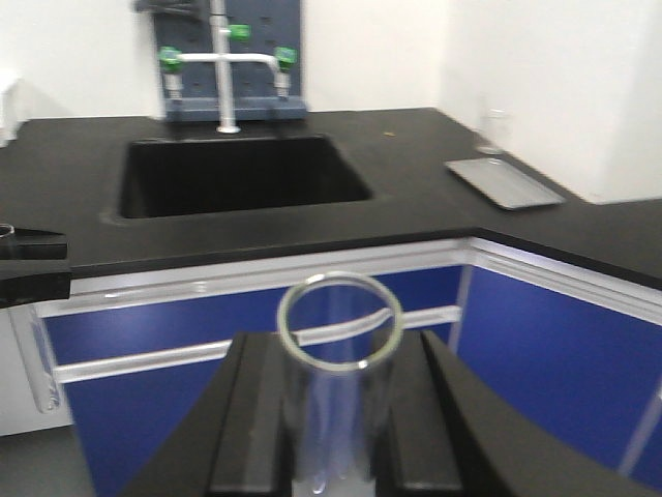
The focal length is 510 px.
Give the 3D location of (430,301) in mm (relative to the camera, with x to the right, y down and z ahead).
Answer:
(208, 147, 1068)

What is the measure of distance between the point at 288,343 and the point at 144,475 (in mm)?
32

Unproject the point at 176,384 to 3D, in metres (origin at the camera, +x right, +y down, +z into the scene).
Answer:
(-0.293, 0.290, 0.970)

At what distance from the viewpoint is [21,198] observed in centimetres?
96.5

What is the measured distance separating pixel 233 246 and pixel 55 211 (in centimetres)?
34.4

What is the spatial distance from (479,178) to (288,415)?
3.665 feet

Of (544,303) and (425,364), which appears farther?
(544,303)

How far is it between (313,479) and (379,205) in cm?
93.3

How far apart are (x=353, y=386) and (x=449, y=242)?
3.045 ft

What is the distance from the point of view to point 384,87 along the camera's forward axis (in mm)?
1601

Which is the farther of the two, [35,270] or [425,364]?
[35,270]

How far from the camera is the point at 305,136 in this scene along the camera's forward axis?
136.1 centimetres

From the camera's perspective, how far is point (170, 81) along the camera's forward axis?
1118 millimetres

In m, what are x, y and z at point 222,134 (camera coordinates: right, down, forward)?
(-0.283, -0.254, 1.332)

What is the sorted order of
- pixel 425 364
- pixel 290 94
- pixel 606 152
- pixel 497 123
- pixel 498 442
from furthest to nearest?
pixel 290 94, pixel 497 123, pixel 606 152, pixel 425 364, pixel 498 442

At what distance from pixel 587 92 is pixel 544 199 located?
0.235 metres

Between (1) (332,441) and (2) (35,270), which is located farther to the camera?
(2) (35,270)

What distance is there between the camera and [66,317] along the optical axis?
0.842 m

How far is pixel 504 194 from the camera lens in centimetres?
107.6

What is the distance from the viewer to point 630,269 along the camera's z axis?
869 mm

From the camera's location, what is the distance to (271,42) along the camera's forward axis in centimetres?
140.5

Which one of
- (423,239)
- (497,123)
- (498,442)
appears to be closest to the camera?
(498,442)

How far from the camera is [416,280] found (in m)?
1.026
